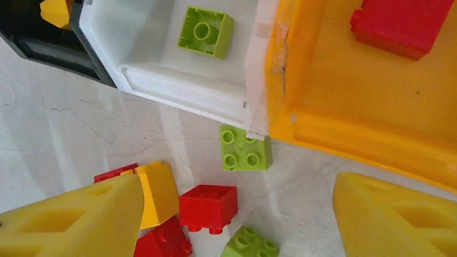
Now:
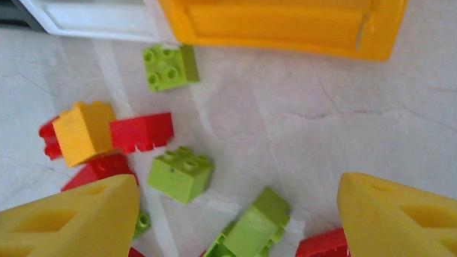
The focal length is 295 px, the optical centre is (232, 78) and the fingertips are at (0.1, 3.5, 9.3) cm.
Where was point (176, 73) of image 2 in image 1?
[257, 161]
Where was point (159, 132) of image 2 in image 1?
[228, 213]
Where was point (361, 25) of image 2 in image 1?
out of view
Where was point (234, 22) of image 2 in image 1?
[338, 135]
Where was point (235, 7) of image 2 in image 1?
[346, 125]
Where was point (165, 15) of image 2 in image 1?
[268, 118]
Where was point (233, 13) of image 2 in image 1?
[343, 131]
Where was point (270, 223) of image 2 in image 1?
out of view
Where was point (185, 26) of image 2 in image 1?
[285, 129]
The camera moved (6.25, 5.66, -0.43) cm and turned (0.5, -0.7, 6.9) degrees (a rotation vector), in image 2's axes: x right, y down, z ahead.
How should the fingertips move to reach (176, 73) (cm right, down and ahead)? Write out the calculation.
Match in image 1: (257, 161)
Lens distortion: small
Corrected for the turn = (257, 161) rotated by (-0.5, 0.7, -6.9) degrees = (271, 160)
Parallax in x = 271 - 176 = 95 px
Pixels from centre = 271 - 232 = 39 px
Depth = (focal length * move right - pixels from centre * move ahead) / parallax = (295 * 6.25 - 39 * (-0.43)) / 95 = (1843.75 - (-16.77)) / 95 = 1860.52 / 95 = 19.6 cm
Right of the camera = (x - centre x) * depth / focal length = (176 - 232) * 19.6 / 295 = -3.7 cm
Down from the camera = (y - centre y) * depth / focal length = (73 - 78) * 19.6 / 295 = -0.3 cm
From the fingertips = (right, down, depth) - fingertips = (-3.7, -0.3, 19.6) - (0.1, 3.5, 9.3) = (-3.8, -3.8, 10.3) cm
Would the fingertips close on that exact spot? no
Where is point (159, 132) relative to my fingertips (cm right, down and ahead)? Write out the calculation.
Match in image 1: (228, 213)
Lens distortion: small
Corrected for the turn = (228, 213) rotated by (-0.5, 0.7, -6.9) degrees = (248, 215)
Parallax in x = 248 - 159 = 89 px
Pixels from centre = 248 - 232 = 16 px
Depth = (focal length * move right - pixels from centre * move ahead) / parallax = (295 * 6.25 - 16 * (-0.43)) / 89 = (1843.75 - (-6.88)) / 89 = 1850.63 / 89 = 20.8 cm
Right of the camera = (x - centre x) * depth / focal length = (159 - 232) * 20.8 / 295 = -5.1 cm
Down from the camera = (y - centre y) * depth / focal length = (132 - 78) * 20.8 / 295 = 3.8 cm
From the fingertips = (right, down, depth) - fingertips = (-5.1, 3.8, 20.8) - (0.1, 3.5, 9.3) = (-5.2, 0.3, 11.5) cm
Would the fingertips close on that exact spot? no
